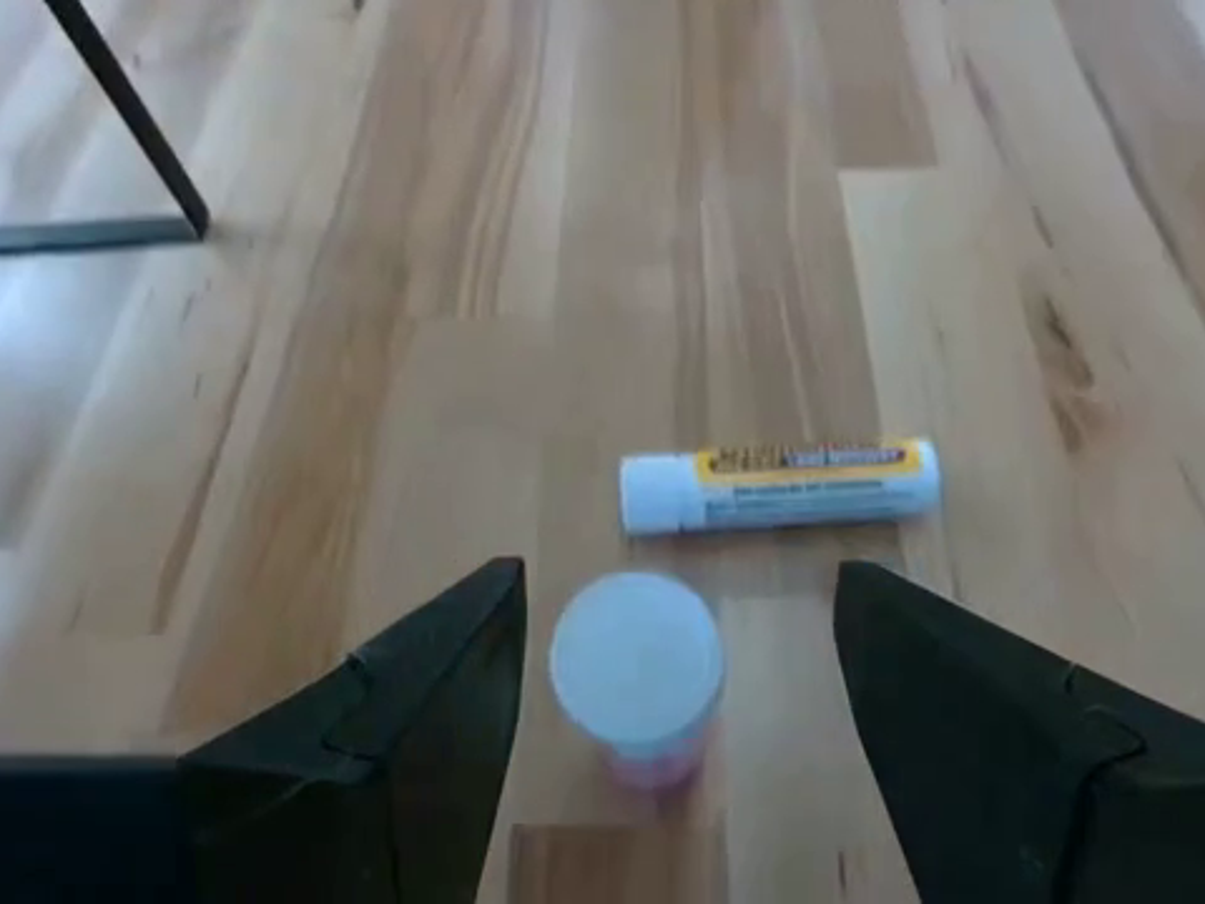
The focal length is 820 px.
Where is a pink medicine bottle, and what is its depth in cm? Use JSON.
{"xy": [636, 676], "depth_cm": 12.1}
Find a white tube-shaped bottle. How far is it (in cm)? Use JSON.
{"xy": [781, 485], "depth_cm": 18.8}
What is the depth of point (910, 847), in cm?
8.6
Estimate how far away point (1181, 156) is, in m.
0.253
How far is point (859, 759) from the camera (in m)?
0.169
